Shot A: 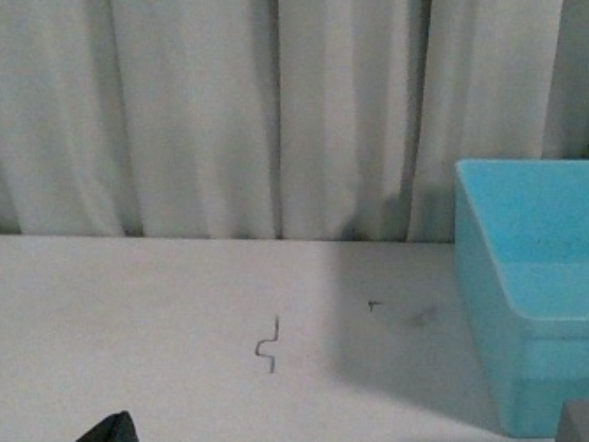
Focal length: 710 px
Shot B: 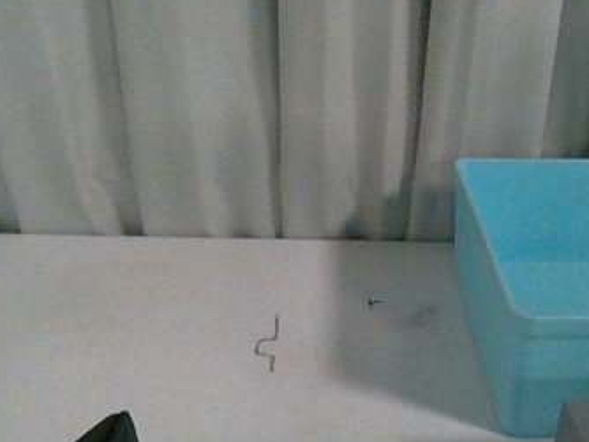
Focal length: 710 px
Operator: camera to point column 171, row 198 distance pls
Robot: approx. 66.0 centimetres
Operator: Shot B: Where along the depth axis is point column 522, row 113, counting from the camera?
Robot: approx. 59.1 centimetres
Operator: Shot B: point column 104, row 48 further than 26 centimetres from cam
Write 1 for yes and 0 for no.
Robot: 1
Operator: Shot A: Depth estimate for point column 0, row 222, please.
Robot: approx. 69.8 centimetres
